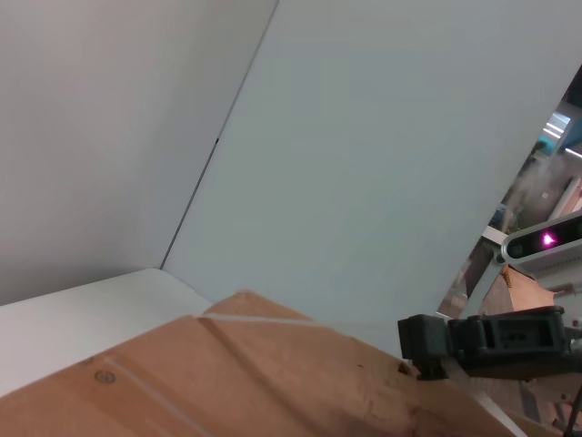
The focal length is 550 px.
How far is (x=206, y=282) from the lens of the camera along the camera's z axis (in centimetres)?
88.7

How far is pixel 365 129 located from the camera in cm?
75.2

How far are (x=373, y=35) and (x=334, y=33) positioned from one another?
0.055 m

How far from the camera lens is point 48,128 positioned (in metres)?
0.626

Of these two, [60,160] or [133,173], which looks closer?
[60,160]

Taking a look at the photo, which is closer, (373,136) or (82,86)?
(82,86)

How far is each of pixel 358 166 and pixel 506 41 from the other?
23.3 cm

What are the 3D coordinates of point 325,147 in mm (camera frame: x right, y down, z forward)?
(56, -103, 779)

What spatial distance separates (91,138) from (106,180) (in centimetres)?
7.2

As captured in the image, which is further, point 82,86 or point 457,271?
point 457,271

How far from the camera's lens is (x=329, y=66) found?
2.507 ft

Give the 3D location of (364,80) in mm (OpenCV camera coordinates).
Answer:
(106, -188, 745)

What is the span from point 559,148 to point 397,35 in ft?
26.035

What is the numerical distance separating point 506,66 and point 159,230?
544 mm

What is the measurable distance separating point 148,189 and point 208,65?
0.197 m

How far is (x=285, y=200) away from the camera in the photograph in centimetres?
81.4

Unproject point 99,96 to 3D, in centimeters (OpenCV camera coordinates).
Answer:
(-21.8, -14.6, 65.5)

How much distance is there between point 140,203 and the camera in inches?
31.77

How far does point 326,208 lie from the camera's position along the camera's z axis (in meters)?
0.787

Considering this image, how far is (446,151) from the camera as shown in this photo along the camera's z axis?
27.95 inches

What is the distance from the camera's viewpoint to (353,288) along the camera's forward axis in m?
0.779
